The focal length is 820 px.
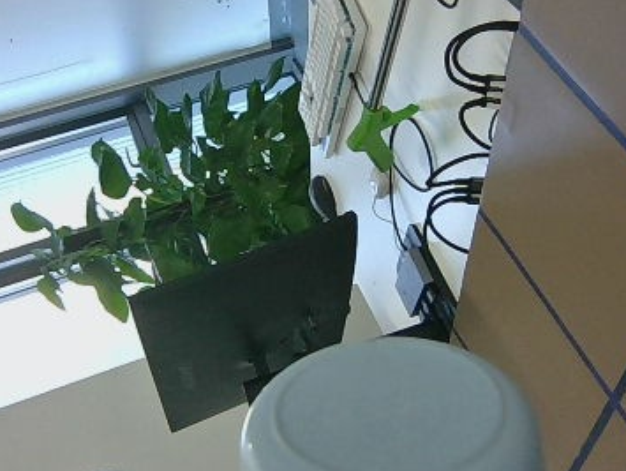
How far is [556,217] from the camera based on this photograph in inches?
28.48

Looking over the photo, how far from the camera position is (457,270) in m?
1.137

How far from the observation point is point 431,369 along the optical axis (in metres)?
0.157

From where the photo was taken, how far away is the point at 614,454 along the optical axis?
30.13 inches

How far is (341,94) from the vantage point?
4.513 ft

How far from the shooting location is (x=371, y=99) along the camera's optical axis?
103.6cm

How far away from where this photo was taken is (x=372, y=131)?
1.077 meters

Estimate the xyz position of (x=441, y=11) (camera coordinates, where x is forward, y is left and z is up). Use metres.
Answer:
(0.968, -0.154, 0.268)

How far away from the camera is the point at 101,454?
8.677 ft

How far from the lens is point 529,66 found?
681mm

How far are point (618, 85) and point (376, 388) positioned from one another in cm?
49.2

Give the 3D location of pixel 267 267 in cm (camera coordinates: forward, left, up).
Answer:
(109.1, 6.1, -4.2)

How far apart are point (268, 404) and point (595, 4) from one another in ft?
1.657

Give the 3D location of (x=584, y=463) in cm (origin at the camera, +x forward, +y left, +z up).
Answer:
(83.2, -27.1, -22.7)

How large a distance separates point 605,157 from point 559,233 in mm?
117

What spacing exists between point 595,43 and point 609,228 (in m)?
0.151

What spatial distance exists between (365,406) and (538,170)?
0.611m
